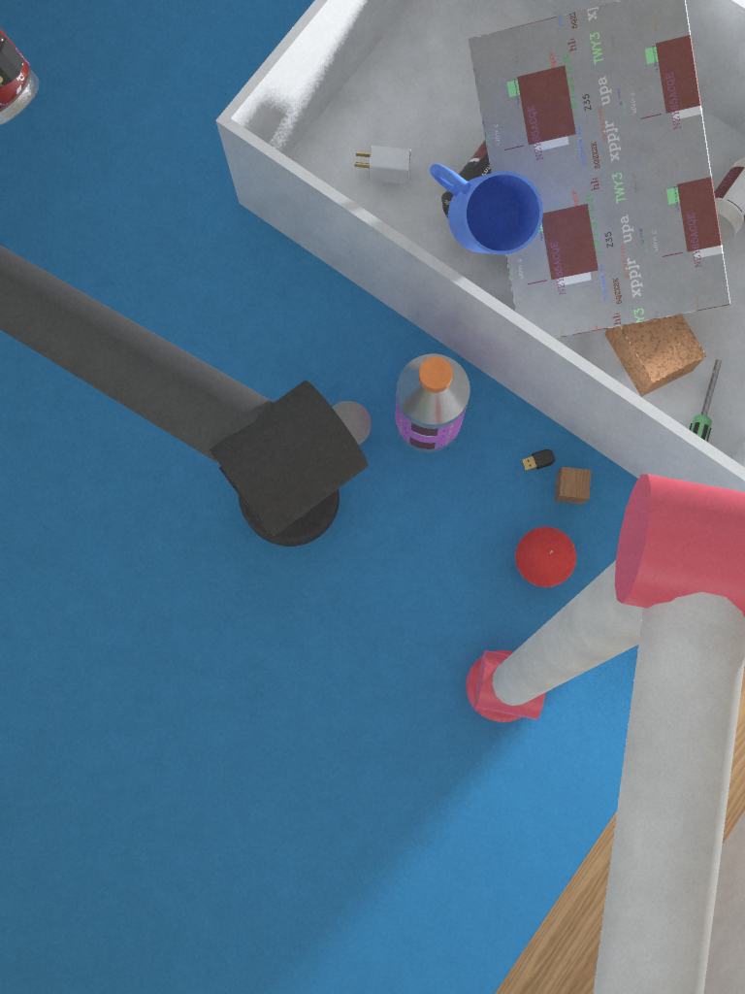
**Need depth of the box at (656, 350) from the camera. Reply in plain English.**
About 42.7 inches.

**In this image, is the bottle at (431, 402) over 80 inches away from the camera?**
No.

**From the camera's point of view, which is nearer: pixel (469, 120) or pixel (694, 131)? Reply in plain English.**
It looks like pixel (694, 131) is nearer.

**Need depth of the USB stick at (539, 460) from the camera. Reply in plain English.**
It's 43.7 inches away.

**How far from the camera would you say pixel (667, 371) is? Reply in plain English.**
Around 42.5 inches.

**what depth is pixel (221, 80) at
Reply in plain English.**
47.4 inches, roughly.

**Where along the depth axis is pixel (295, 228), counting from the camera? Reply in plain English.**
44.5 inches, roughly.

